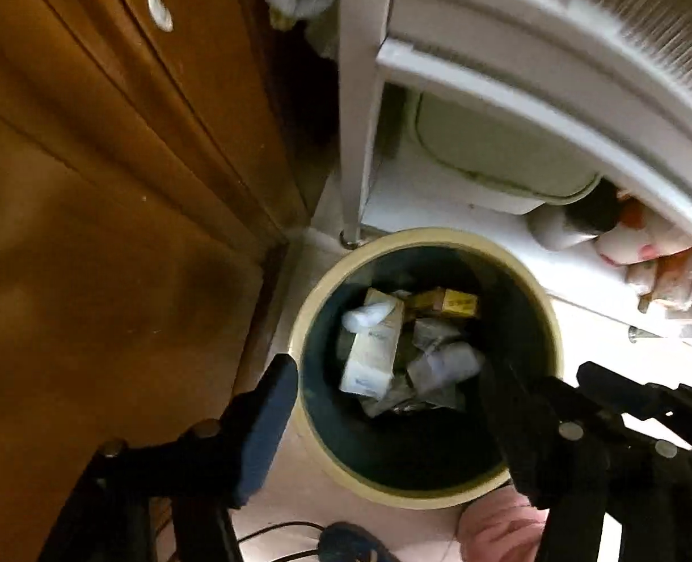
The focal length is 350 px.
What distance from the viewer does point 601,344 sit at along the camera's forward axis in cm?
43.0

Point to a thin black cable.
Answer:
(285, 558)

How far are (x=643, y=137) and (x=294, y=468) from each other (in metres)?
0.509

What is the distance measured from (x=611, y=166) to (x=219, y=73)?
0.176 meters

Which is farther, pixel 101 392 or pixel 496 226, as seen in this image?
pixel 496 226

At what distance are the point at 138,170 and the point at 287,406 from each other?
0.101 metres

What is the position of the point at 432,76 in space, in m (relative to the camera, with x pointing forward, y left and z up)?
(0.115, -0.032, 0.079)

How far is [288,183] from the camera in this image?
300 millimetres

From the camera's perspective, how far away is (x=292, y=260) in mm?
438

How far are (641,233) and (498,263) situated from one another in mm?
223

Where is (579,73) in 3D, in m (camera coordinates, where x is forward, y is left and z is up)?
(0.088, -0.082, 0.075)

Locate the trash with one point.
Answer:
[440, 366]

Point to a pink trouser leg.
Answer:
[506, 552]

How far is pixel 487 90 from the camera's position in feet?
0.372

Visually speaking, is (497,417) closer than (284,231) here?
Yes

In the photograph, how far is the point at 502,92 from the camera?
11.3 centimetres

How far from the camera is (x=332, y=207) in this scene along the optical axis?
46.3 centimetres

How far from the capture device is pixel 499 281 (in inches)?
11.62

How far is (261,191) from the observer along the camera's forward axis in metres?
0.247

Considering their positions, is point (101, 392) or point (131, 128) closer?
point (131, 128)
